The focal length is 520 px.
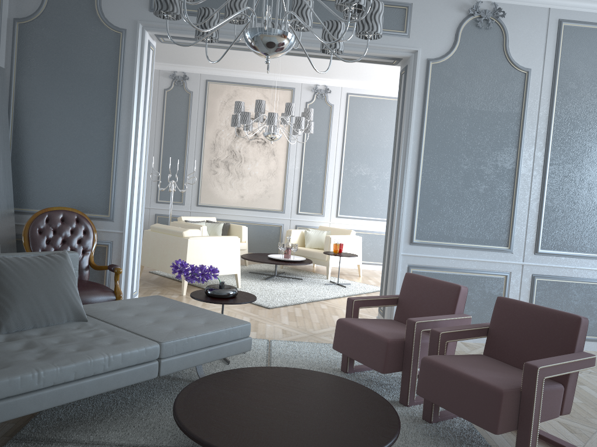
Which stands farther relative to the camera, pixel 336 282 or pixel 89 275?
pixel 336 282

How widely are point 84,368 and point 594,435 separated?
242cm

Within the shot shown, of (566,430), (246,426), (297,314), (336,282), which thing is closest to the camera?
(246,426)

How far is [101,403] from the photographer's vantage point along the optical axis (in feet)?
7.97

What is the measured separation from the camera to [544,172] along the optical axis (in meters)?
4.06

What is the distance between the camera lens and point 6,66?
383 cm

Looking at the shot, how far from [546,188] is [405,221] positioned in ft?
3.76

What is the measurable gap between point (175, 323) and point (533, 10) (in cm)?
352

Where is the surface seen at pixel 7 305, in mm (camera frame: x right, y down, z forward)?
(-1255, 392, 2227)

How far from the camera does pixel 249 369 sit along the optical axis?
240 cm

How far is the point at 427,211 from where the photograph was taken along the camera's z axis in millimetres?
4033

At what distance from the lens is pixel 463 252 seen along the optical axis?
4065 mm

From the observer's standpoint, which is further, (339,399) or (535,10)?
(535,10)

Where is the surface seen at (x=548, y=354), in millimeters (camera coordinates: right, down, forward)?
(1158, 650, 2390)

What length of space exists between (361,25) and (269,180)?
5.42m

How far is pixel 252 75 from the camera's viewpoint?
7.50 m

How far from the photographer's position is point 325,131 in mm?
7596

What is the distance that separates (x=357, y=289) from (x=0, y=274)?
422 centimetres

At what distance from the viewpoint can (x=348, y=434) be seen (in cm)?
183

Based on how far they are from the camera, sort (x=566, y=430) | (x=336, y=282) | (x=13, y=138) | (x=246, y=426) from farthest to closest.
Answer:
(x=336, y=282) → (x=13, y=138) → (x=566, y=430) → (x=246, y=426)

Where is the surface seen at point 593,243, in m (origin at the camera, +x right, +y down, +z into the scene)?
(2.34, 0.23, 4.11)

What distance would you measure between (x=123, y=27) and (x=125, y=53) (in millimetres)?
189

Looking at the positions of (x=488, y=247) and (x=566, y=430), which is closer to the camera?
(x=566, y=430)
